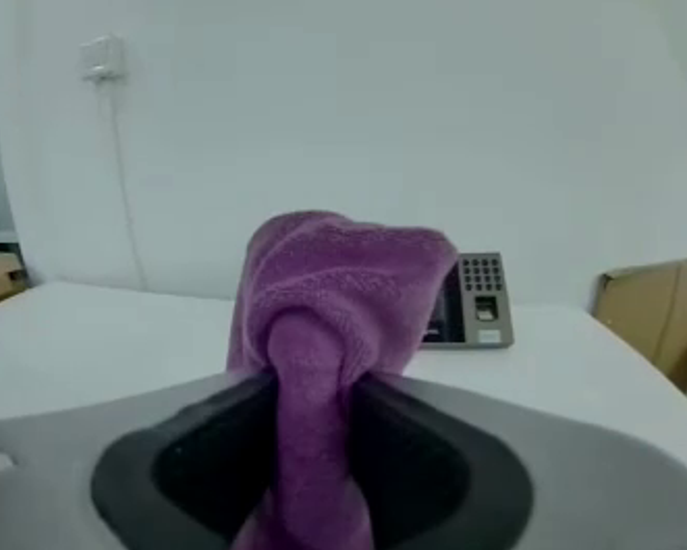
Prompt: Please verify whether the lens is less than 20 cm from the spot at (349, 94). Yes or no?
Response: No

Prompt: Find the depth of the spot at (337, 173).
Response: 55.0 cm

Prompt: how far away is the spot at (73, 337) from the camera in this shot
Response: 42.9 cm

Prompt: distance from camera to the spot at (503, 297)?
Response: 41.0 cm

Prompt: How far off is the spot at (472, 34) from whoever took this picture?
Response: 44.9 cm

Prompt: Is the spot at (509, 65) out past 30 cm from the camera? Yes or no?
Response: Yes

